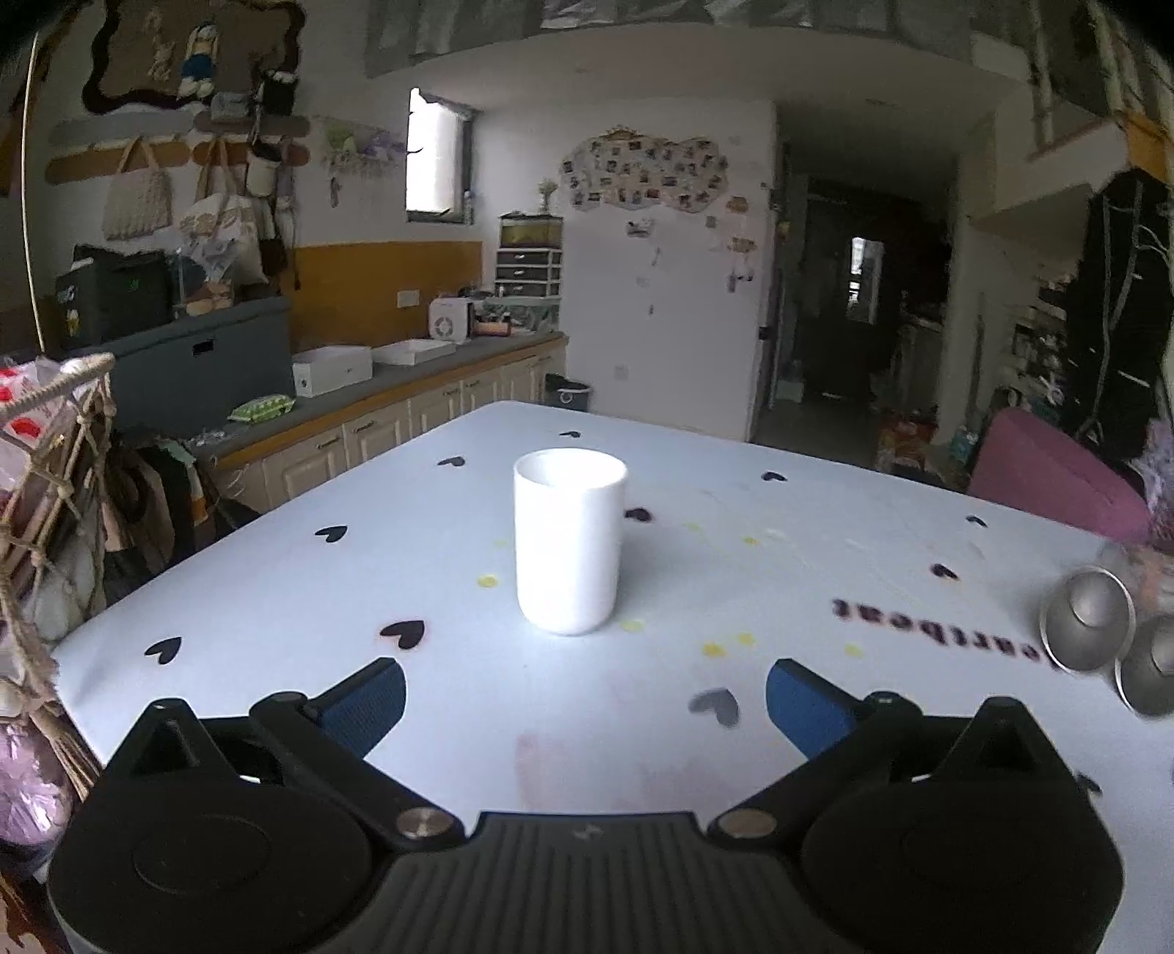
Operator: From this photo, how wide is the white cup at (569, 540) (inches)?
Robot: Roughly 2.4 inches
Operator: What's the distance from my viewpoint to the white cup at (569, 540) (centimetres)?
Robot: Roughly 29.1 centimetres
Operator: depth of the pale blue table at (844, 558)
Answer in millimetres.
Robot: Roughly 425 millimetres
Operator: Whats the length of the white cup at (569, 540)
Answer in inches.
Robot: Roughly 4.4 inches
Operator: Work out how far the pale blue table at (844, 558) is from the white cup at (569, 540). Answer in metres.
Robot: Roughly 0.264 metres
